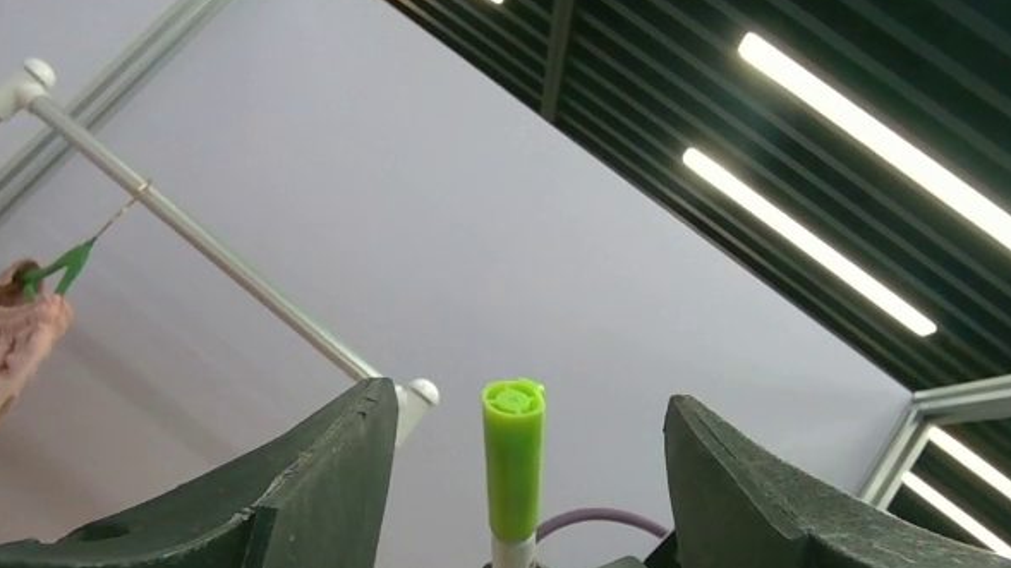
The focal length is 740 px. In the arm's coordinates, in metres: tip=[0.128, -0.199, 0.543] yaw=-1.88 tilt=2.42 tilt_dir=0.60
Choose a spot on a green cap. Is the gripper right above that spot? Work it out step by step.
Green cap: pixel (515, 395)
Spot straight below the gripper: (488, 459)
Gap right in the image ≈ -0.001 m
Gap up in the image ≈ -0.012 m, ignoring height (the point only appears above the landing spot because of the viewpoint)
Image right, in the arm's axes = (cos(yaw), sin(yaw)) = (cos(-1.88), sin(-1.88)) = (-0.304, -0.953)
Image up, in the arm's axes = (-sin(yaw), cos(yaw)) = (0.953, -0.304)
Move = gap right · image right + gap up · image up = -0.001 · (-0.304, -0.953) + (-0.012) · (0.953, -0.304) = (-0.011, 0.005) m
Target = tip + move = (0.128, -0.199) + (-0.011, 0.005) = (0.117, -0.194) m
Length of the move = √((-0.011)² + 0.005²) = 0.012 m
Lined up (within 0.02 m)? 0.012 < 0.02, so yes
